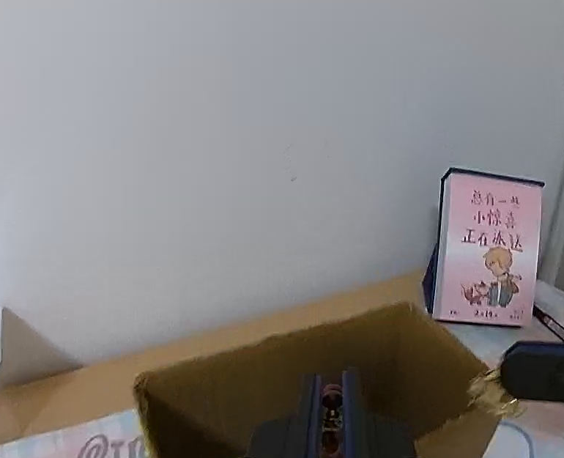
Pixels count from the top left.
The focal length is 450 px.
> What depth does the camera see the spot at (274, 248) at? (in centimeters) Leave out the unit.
45.8
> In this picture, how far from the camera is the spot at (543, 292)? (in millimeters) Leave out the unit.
470
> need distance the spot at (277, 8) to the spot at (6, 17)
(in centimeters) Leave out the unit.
22.8
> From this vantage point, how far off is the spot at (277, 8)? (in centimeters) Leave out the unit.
36.6
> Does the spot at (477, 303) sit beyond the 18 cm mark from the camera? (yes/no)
Yes
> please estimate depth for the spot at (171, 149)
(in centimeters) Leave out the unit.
37.5
